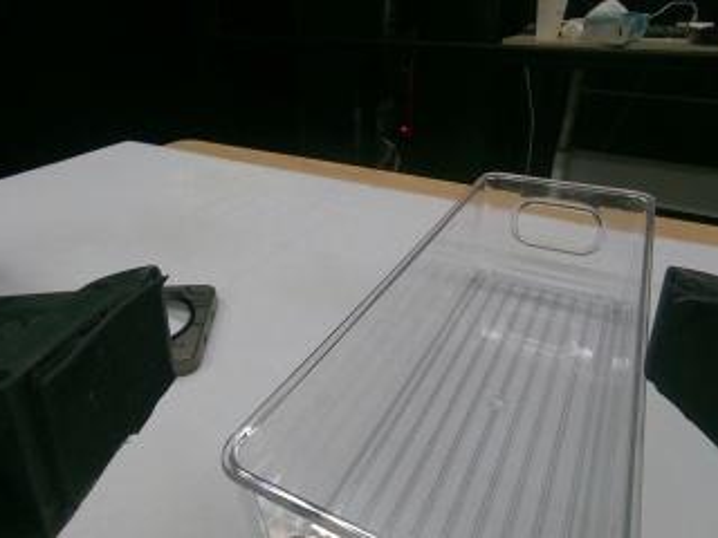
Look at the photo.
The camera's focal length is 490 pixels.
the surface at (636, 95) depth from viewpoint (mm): 1467
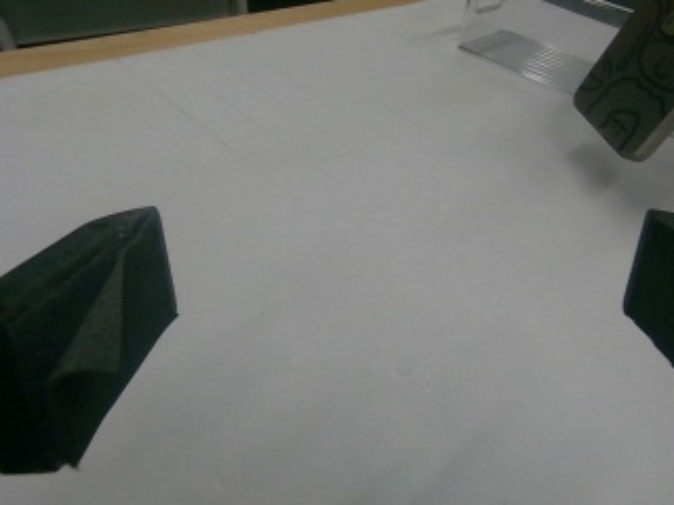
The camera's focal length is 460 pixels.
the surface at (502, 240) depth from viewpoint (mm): 230
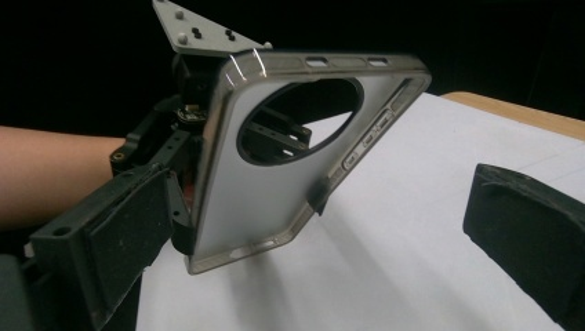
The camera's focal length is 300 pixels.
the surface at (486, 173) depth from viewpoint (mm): 86
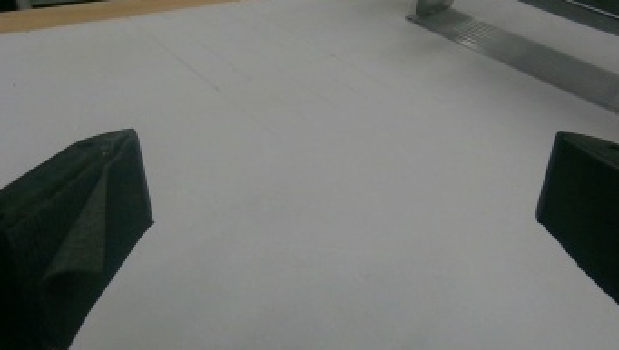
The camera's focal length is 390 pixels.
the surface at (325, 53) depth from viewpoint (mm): 356
